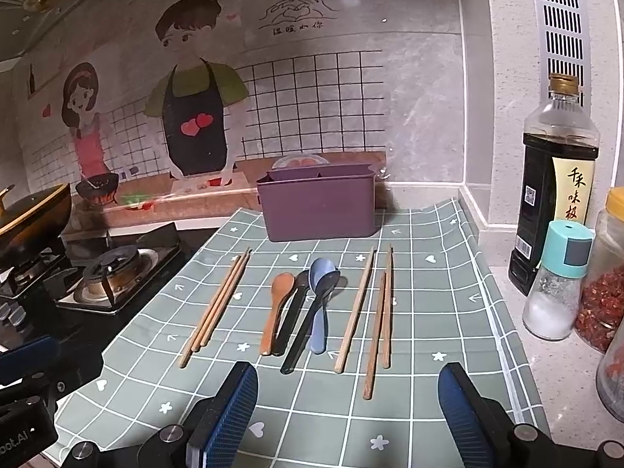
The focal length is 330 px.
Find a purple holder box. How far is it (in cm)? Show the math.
Pixel: (309, 202)
Edges: (261, 205), (374, 199)
Apparent size = √((374 − 261)² + (205 − 199)²) = 113 px
Physical size ≈ 18.2 cm
Distance = focal length × physical size / apparent size = 330 × 18.2 / 113 = 53.2 cm
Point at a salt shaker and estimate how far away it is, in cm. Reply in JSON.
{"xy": [550, 312], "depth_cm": 28.9}
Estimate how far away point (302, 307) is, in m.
0.387
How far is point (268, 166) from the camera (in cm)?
62.8
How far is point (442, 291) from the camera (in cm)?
39.3
